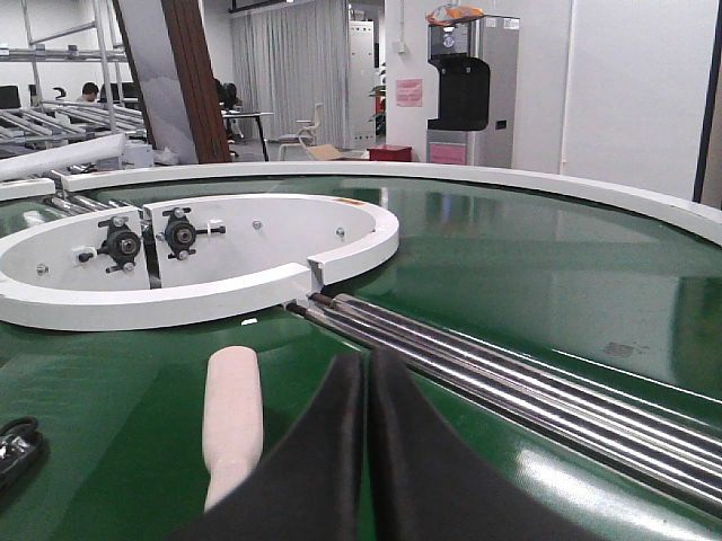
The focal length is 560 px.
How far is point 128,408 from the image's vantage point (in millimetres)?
470

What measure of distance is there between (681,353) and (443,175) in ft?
3.42

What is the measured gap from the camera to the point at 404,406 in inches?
3.71

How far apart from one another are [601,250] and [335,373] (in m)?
0.84

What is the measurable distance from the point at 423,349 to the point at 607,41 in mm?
3227

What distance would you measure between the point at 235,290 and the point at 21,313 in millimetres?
234

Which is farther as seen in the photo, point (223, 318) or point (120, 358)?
point (223, 318)

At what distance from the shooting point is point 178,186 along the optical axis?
1.54m

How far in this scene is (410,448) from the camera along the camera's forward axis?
8.2 centimetres

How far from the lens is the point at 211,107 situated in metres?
2.03

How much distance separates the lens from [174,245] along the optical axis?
3.624 feet

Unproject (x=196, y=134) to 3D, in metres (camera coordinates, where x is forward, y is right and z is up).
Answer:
(2.029, -0.597, 0.424)

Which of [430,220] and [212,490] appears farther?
[430,220]

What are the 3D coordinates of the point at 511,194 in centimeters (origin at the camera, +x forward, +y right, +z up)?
(131.4, 35.4, 13.4)

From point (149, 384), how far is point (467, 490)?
0.49 m

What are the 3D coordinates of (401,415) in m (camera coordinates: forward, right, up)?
(0.091, 0.007, -0.027)

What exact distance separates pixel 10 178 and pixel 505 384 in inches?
69.86

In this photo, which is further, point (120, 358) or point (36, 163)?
point (36, 163)

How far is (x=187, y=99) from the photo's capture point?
77.88 inches

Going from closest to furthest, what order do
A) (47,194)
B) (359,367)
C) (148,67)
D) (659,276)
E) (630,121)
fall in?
(359,367), (659,276), (47,194), (148,67), (630,121)

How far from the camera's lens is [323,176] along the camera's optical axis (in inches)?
65.48

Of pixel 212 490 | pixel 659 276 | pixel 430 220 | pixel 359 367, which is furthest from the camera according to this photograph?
pixel 430 220

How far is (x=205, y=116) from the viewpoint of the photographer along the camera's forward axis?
2024 mm
